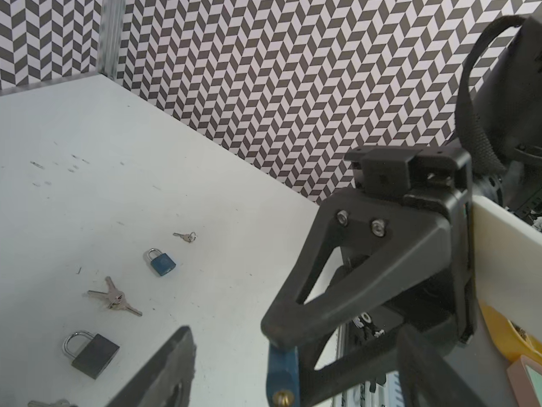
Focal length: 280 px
**Question:** In pixel coordinates with the origin at the top-left and y increasing downward, which has the larger y value: the small blue padlock seen at x=162, y=263 or the dark grey padlock seen at x=96, y=354?
**Answer:** the dark grey padlock

**Question:** If the camera pans steadily, which direction, right or left, keeps the dark grey padlock seen at x=96, y=354 in view the longest?
**Answer:** left

**Question:** Placing a thin print of this photo face up on a lightbox and looking down, which side would the dark grey padlock seen at x=96, y=354 appear on: left or right?
**Answer:** left

